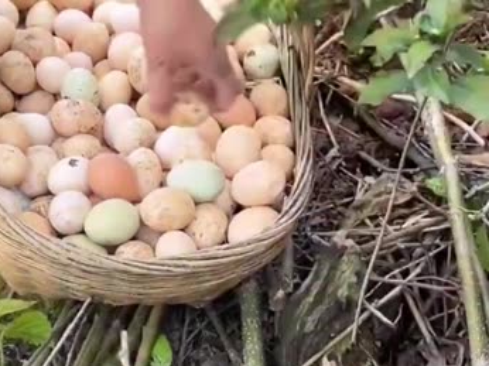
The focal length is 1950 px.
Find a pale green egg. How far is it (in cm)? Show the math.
Location: (198, 180)
Opposite edges: (168, 173), (224, 185)
Apparent span = sqrt((224 - 168)^2 + (185 - 173)^2) = 57 px
True span: about 5.7 cm
Distance = focal length * true span / apparent span = 1950 * 5.7 / 57 = 195.0 cm
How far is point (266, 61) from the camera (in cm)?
207.3
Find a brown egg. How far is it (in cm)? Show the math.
Location: (167, 209)
Opposite edges: (140, 211), (194, 208)
Apparent span = sqrt((194 - 140)^2 + (211 - 208)^2) = 54 px
True span: about 5.4 cm
Distance = focal length * true span / apparent span = 1950 * 5.4 / 54 = 195.0 cm
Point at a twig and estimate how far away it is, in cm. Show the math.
Location: (383, 222)
Opposite edges: (352, 341), (423, 101)
Apparent span = sqrt((423 - 352)^2 + (341 - 101)^2) = 250 px
True span: about 25.1 cm
Distance = focal length * true span / apparent span = 1950 * 25.1 / 250 = 195.8 cm
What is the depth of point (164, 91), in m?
1.509
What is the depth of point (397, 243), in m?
2.015
